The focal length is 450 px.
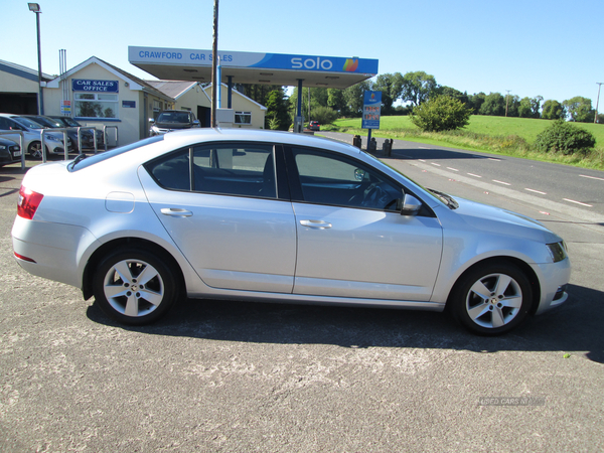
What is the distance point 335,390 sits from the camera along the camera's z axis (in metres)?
3.06

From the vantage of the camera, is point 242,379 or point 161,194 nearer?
point 242,379

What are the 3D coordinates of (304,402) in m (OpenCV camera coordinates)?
(0.02, 1.14, 2.90)

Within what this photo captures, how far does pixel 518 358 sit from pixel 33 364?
369 cm

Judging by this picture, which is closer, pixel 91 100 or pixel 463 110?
pixel 91 100

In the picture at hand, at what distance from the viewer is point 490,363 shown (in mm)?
3525

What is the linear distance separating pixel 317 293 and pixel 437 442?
152cm

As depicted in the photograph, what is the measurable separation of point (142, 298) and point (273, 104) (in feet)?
210

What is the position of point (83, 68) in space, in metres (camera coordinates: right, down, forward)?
(-12.77, -9.19, 26.08)

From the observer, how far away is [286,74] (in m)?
29.4

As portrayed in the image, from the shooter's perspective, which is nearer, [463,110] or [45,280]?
[45,280]

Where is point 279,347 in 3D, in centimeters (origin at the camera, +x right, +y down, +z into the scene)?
(-18, 98, 360)

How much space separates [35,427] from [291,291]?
6.49 ft

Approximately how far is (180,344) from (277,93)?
6569 centimetres

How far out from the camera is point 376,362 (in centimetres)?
345

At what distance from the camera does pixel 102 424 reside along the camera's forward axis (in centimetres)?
259

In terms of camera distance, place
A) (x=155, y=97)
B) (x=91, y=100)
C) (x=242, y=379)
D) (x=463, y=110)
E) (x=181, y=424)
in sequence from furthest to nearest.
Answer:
1. (x=463, y=110)
2. (x=155, y=97)
3. (x=91, y=100)
4. (x=242, y=379)
5. (x=181, y=424)

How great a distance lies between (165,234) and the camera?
143 inches

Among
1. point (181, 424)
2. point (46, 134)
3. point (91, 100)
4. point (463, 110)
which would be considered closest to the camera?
point (181, 424)

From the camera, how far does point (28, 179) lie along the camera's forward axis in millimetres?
3949

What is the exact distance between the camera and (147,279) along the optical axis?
3.71m

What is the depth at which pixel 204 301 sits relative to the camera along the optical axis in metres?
4.48

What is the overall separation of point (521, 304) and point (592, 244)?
5065 millimetres
